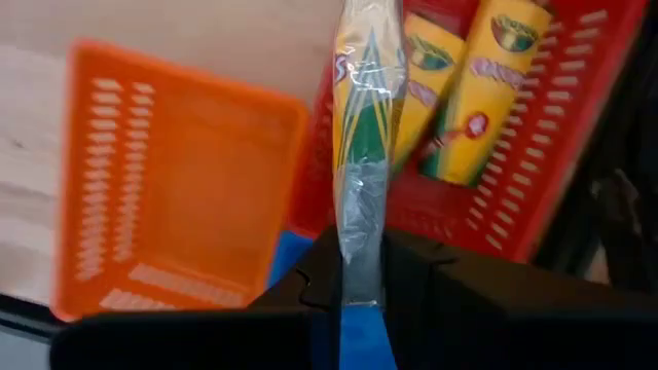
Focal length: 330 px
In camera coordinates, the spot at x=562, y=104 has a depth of 15.1 centimeters.
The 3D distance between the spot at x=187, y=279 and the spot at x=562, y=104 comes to 23.5 centimeters.
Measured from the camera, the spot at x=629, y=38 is 13.3 centimeters away.
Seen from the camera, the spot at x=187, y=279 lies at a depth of 22.2 centimeters.
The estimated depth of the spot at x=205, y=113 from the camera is 20.5 centimeters.
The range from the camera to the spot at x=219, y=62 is 19.8 centimeters.
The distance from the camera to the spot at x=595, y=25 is 14.3 centimeters.
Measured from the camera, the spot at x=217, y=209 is 22.0 centimeters away.
